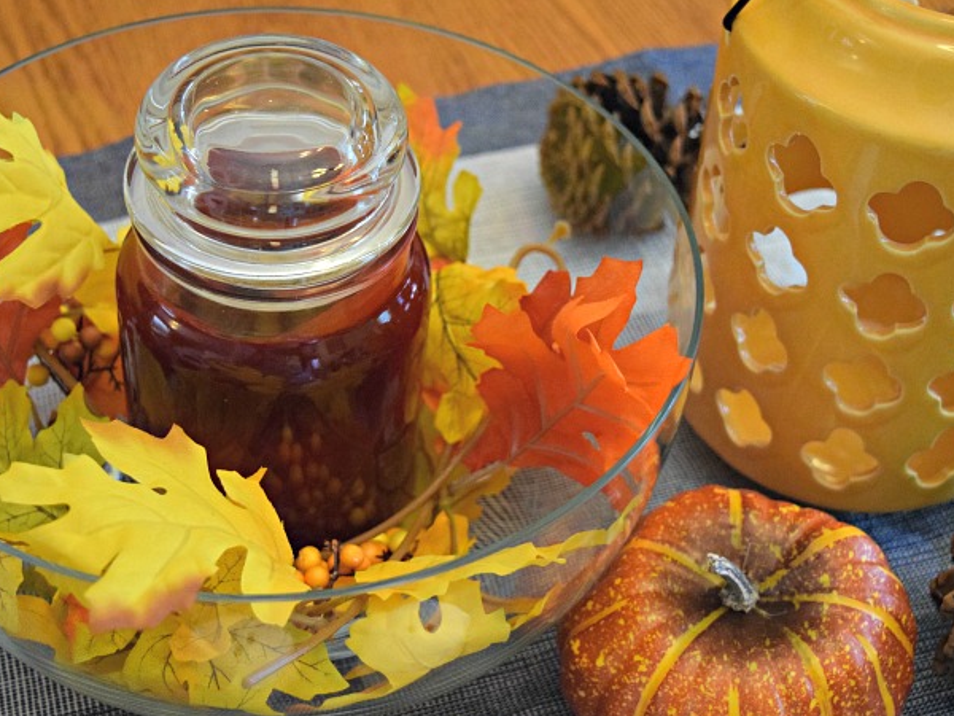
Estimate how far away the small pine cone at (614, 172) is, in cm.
65.6
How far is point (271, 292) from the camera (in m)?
0.458
